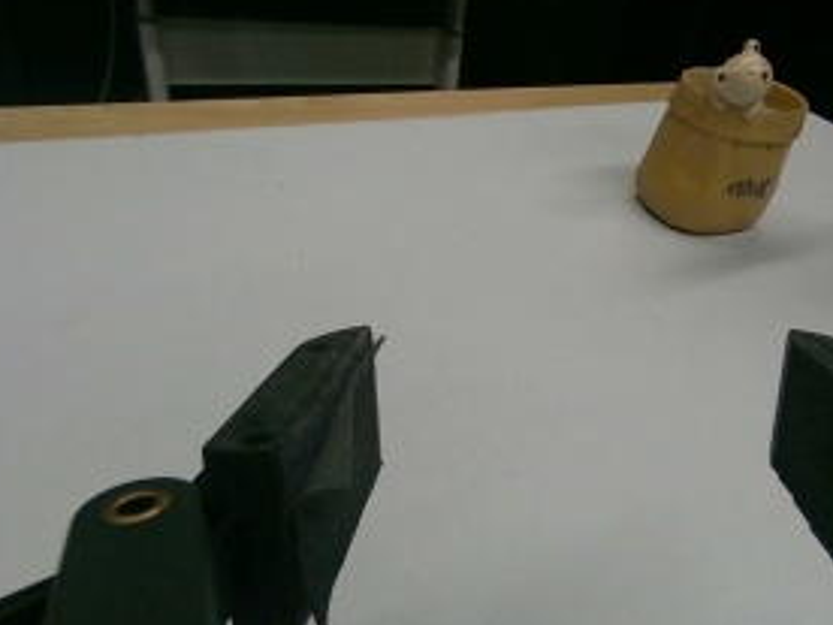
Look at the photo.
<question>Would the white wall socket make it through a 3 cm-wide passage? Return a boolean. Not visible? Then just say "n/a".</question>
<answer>n/a</answer>
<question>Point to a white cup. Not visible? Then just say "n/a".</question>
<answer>n/a</answer>
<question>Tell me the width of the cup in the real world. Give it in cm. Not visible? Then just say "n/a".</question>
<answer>7.5</answer>
